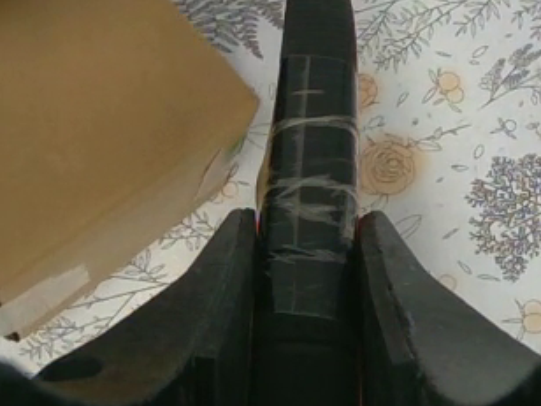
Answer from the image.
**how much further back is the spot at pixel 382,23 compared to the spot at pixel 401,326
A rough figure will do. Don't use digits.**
Two hundred eighty-six millimetres.

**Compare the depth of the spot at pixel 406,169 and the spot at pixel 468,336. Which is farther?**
The spot at pixel 406,169.

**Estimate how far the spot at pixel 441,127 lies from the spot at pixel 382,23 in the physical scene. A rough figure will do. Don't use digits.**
Sixty-one millimetres.

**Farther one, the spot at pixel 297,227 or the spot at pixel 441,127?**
The spot at pixel 441,127.

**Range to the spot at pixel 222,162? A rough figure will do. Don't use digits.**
Three hundred twenty-one millimetres.

